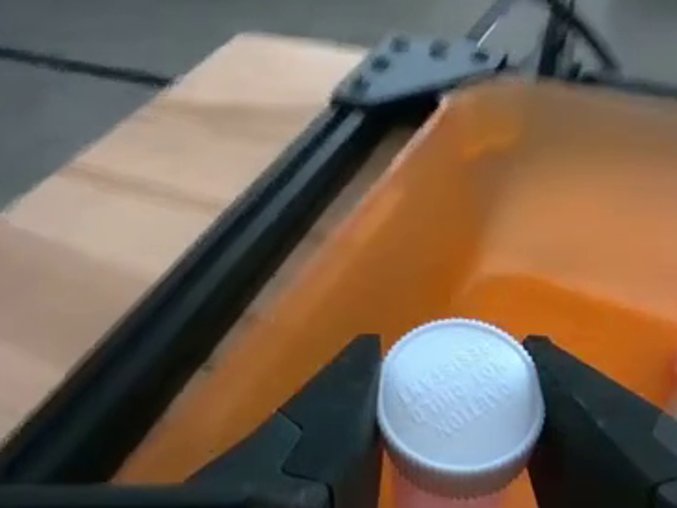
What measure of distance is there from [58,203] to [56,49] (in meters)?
2.514

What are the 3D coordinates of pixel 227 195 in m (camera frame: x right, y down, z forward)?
(-0.046, -0.024, 0.258)

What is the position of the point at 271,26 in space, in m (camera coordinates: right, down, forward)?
(-0.249, -0.866, 2.324)

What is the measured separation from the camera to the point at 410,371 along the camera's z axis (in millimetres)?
91

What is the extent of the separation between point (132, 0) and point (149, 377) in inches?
114.44

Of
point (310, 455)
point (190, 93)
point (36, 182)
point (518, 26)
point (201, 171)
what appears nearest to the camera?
point (310, 455)

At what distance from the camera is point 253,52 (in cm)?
35.3

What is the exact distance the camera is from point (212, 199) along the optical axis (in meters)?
0.258

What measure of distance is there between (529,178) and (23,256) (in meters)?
0.197

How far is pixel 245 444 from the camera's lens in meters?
0.068

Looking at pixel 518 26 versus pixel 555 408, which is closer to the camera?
pixel 555 408

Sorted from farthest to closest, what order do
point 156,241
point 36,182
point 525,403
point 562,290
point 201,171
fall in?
point 36,182
point 201,171
point 156,241
point 562,290
point 525,403

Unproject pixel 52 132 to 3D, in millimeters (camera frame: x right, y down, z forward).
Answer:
(-914, -392, 2025)

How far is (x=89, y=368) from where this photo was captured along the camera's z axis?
0.581 ft

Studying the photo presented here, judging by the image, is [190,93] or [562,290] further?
[190,93]

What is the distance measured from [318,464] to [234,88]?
0.946 ft

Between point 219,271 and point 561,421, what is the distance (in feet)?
0.456

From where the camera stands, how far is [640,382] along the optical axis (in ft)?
0.544

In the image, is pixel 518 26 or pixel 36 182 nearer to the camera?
pixel 36 182

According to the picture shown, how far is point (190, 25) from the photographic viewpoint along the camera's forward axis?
2.442m

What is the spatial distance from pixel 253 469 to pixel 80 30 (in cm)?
286.0

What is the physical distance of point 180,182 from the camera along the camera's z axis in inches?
10.60

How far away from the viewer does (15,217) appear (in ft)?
0.881
